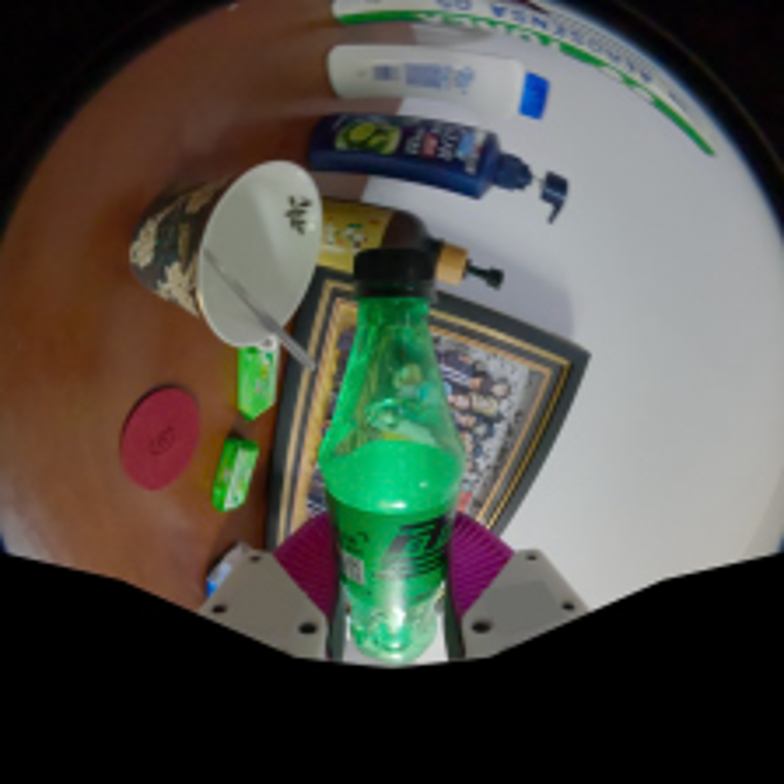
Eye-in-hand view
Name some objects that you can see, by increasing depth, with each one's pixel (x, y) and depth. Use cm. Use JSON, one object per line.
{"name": "paper cup", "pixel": [264, 225], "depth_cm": 14.9}
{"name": "metal spoon", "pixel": [257, 309], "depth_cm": 15.2}
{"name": "red round coaster", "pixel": [159, 435], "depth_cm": 18.7}
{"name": "dark blue pump bottle", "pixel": [432, 152], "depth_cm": 19.5}
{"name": "green wrapped candy", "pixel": [257, 369], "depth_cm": 27.5}
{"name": "green wrapped candy", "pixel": [239, 460], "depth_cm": 29.0}
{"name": "framed group photo", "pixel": [512, 386], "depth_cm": 36.4}

